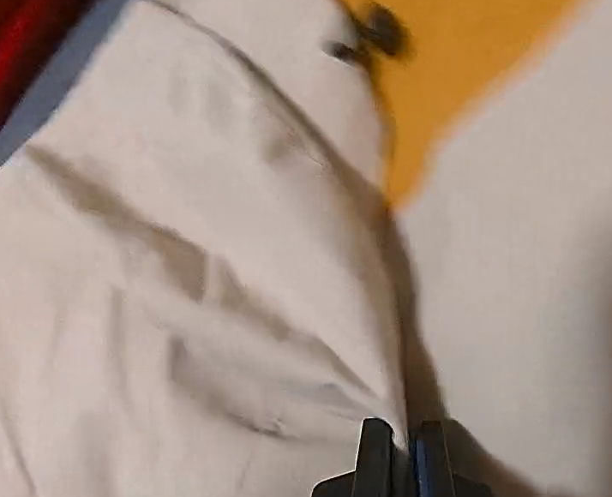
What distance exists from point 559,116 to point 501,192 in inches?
1.06

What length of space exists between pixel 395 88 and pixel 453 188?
0.141 ft

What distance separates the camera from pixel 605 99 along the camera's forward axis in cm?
12.0

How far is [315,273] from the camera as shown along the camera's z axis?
144mm

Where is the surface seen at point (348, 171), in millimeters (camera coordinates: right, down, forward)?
(13, -24, 161)

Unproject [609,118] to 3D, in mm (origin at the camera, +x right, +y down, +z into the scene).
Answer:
(77, -36, 118)

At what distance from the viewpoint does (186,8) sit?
0.720ft

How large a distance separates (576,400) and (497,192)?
58mm

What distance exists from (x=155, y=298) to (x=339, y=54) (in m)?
0.10

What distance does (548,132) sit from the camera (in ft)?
0.42

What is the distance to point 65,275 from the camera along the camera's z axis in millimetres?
214

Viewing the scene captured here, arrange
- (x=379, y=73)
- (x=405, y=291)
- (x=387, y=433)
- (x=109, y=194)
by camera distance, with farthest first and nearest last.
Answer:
(x=109, y=194)
(x=379, y=73)
(x=405, y=291)
(x=387, y=433)

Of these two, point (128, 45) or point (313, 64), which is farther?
point (128, 45)

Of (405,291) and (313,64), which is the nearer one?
(405,291)

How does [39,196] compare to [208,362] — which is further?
[39,196]

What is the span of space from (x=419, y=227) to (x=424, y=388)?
0.04 meters

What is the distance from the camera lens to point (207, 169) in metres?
0.18

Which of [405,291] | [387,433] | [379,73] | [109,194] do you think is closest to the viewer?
[387,433]

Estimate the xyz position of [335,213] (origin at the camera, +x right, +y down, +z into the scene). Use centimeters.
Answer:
(0.8, -1.0, 14.8)

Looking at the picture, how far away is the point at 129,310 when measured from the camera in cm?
18.4

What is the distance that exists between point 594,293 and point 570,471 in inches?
1.69

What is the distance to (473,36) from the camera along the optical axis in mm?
151

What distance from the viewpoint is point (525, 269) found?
123 millimetres
